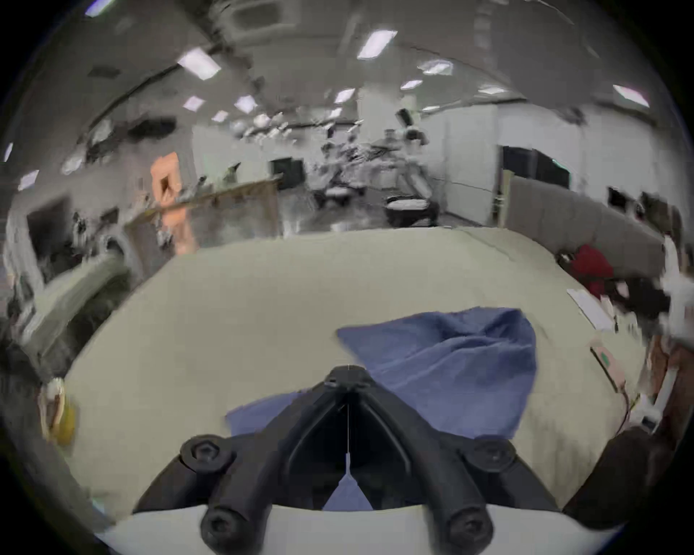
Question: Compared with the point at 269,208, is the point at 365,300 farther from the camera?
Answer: no

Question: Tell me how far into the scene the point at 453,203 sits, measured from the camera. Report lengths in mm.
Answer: 2923 millimeters

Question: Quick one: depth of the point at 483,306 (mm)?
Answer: 440 millimeters

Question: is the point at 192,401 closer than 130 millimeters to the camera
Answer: no

